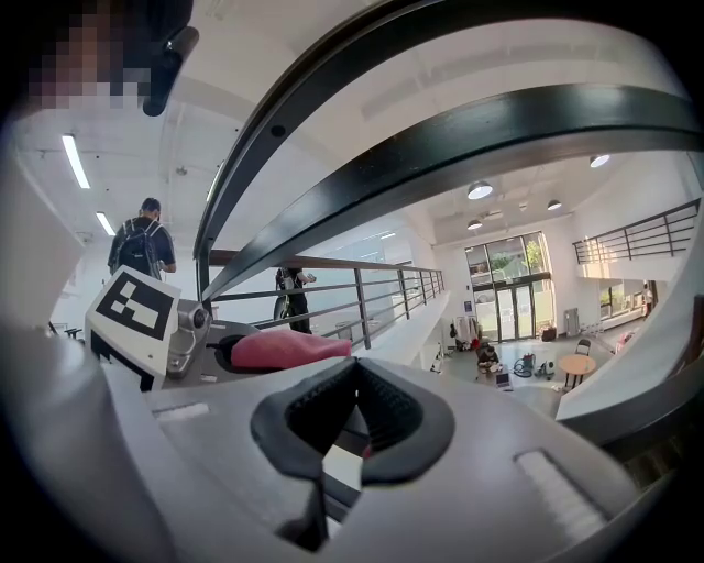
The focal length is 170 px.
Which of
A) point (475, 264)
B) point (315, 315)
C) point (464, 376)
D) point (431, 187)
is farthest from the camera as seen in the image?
point (475, 264)

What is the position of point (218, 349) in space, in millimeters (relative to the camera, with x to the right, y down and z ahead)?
(-134, 69, 125)

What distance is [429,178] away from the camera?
0.076m

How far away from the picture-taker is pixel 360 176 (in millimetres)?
89

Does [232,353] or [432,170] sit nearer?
[432,170]

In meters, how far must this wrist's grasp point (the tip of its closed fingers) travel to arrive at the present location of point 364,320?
1.508

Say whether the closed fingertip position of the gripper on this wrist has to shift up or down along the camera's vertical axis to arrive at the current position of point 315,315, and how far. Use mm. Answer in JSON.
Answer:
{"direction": "down", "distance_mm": 212}

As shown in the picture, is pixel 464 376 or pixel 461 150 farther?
pixel 464 376

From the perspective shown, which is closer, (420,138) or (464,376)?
(420,138)

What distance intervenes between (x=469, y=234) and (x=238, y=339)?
7.370 m

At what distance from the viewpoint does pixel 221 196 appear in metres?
0.263

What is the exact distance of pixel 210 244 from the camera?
45.4cm

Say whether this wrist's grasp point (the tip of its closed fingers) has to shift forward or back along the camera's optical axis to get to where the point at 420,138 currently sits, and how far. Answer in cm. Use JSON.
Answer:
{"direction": "back", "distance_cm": 4.0}

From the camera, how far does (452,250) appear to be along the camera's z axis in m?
6.245

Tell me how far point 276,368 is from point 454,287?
7.295 m

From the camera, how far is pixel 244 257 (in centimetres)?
19.8

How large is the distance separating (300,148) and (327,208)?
6.195 feet

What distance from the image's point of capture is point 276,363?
0.455 feet

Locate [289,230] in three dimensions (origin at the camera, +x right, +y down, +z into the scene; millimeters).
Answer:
(-58, -41, 133)

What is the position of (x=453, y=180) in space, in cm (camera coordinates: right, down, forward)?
(5.4, -5.4, 7.7)

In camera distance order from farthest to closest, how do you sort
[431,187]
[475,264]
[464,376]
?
[475,264]
[464,376]
[431,187]

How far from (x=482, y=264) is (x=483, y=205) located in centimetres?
226.5

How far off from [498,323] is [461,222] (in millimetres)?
4230

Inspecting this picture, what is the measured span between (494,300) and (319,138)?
730.0 centimetres

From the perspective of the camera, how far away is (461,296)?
6.045m

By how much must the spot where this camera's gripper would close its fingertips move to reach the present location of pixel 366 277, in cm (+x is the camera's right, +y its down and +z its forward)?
(28.2, -5.8, 475.5)

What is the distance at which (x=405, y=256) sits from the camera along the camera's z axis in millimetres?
4627
